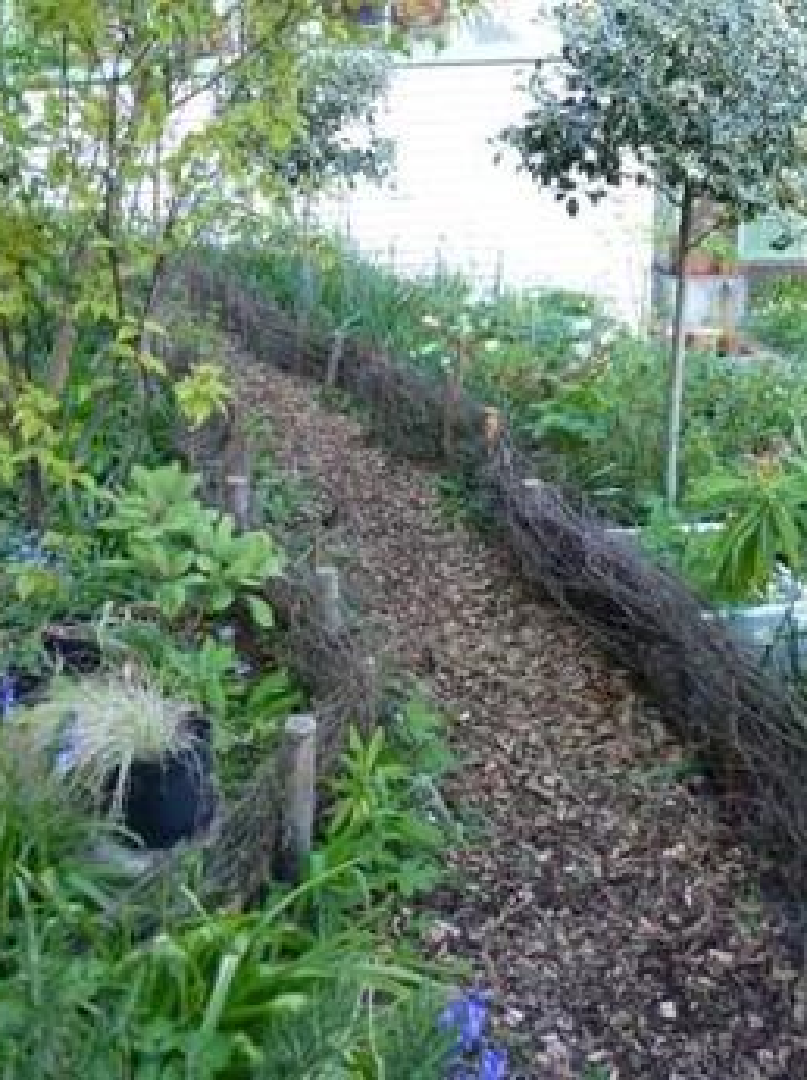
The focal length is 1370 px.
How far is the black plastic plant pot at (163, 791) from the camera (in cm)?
271.5
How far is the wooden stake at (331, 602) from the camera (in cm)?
341.0
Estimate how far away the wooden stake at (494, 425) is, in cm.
503.1
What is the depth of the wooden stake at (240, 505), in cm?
402.3
